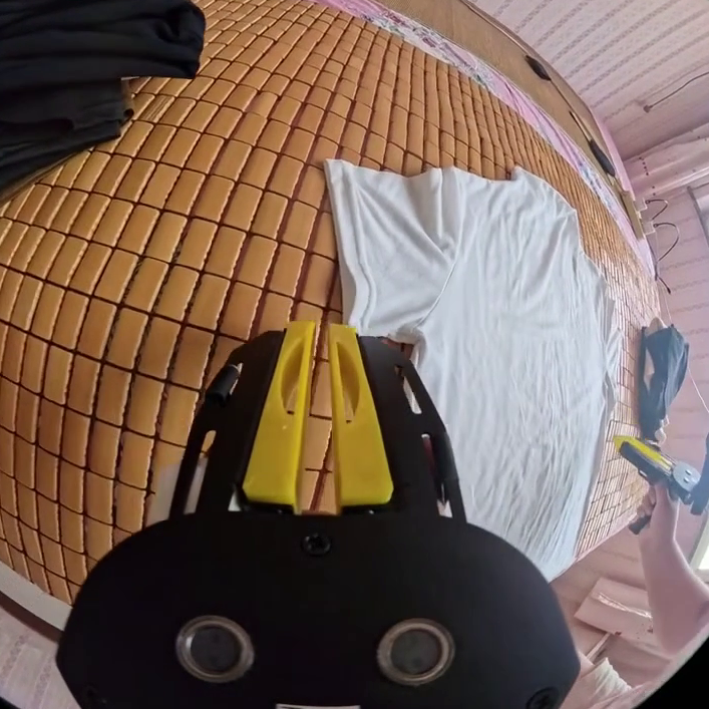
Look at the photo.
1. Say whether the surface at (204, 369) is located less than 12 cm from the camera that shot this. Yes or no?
no
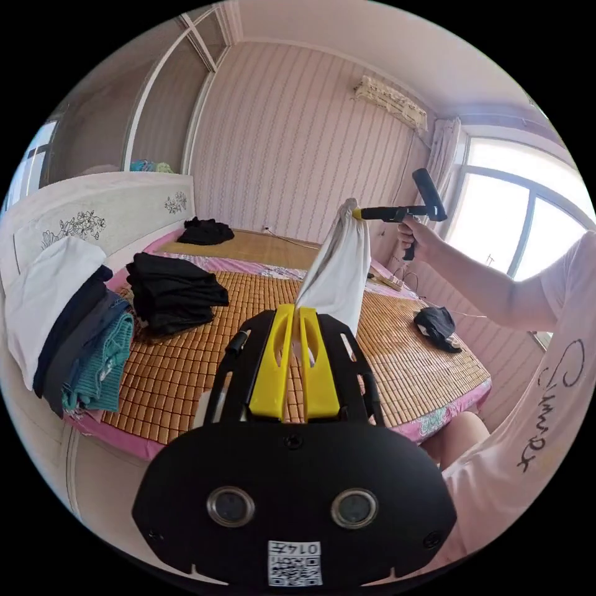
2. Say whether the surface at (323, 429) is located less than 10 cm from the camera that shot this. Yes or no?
yes
